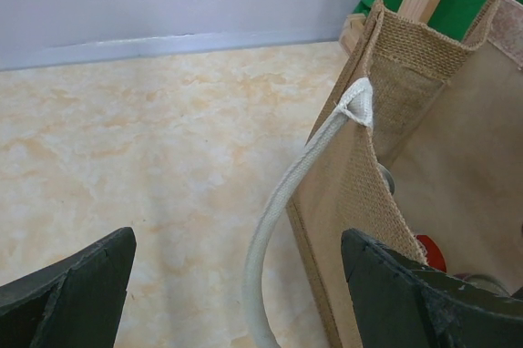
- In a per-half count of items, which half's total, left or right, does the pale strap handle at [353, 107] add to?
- right
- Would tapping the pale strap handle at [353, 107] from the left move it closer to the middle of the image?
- no
